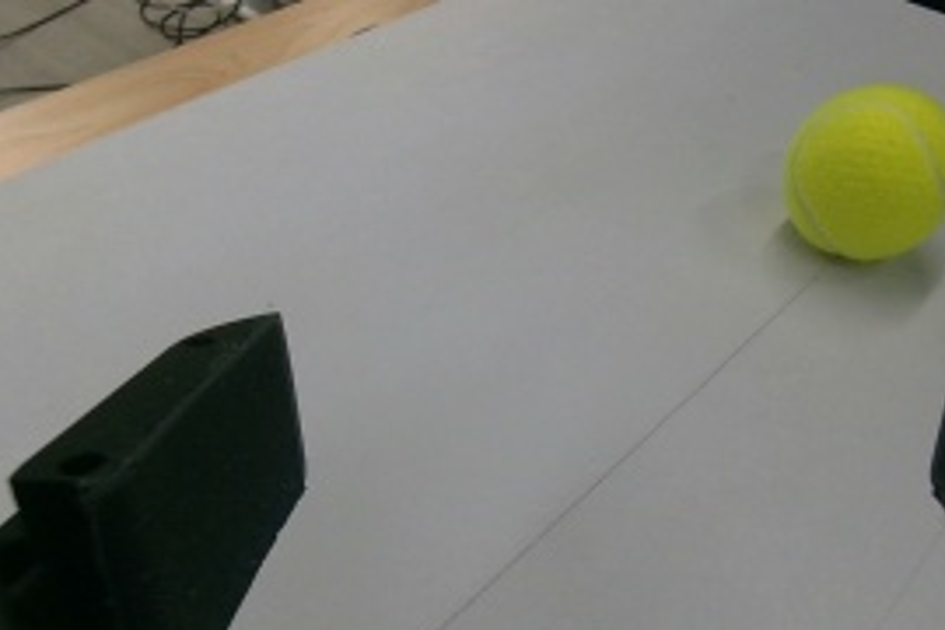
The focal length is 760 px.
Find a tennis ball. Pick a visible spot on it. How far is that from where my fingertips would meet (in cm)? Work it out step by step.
Where the fingertips would meet: pixel (603, 387), depth ≈ 10.8 cm
Tennis ball: pixel (876, 162), depth ≈ 27.6 cm
Forward = object depth - fingertip depth = 27.6 - 10.8 = 16.8 cm
Right of the fingertips ≈ 10.7 cm
Down from the fingertips ≈ -8.9 cm
Distance = sqrt(forward^2 + right^2 + down^2) = sqrt(16.8^2 + 10.7^2 + (-8.9)^2) = 21.8 cm
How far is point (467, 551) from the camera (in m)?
0.226
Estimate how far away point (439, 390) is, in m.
0.265
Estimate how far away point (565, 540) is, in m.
0.229
